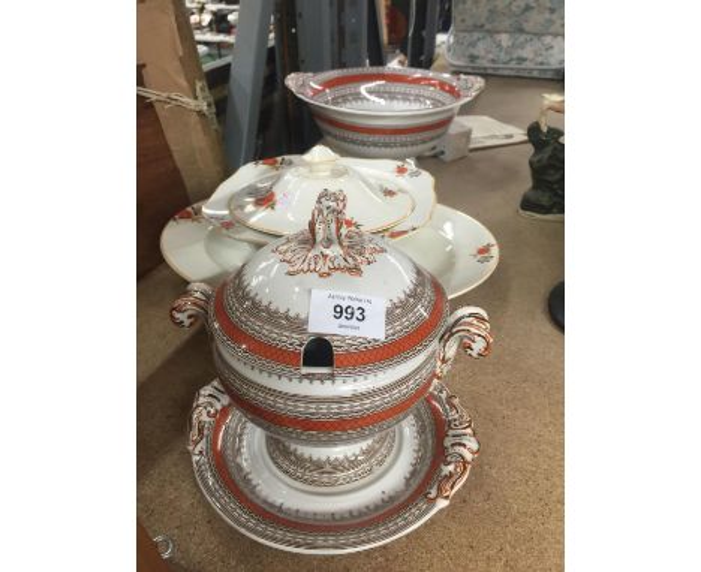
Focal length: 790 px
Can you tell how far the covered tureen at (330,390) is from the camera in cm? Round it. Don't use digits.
fifty-five centimetres

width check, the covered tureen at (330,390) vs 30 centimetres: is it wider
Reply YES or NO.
NO

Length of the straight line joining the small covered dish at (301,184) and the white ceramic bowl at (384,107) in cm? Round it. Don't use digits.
thirty-eight centimetres

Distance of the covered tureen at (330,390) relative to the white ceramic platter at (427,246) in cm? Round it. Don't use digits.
thirty-four centimetres

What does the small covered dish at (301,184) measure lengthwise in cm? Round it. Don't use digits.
twenty-three centimetres

